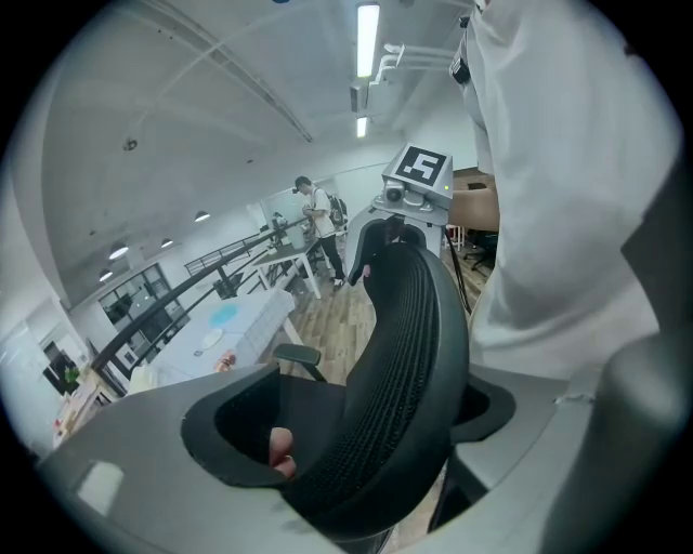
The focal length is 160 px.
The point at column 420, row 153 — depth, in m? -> 0.16 m
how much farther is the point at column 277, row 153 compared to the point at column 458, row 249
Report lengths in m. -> 1.78 m
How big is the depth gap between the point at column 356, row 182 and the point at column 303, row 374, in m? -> 3.74 m
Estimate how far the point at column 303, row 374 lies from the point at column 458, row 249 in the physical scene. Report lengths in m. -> 3.03 m
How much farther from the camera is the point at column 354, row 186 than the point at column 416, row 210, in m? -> 4.94 m
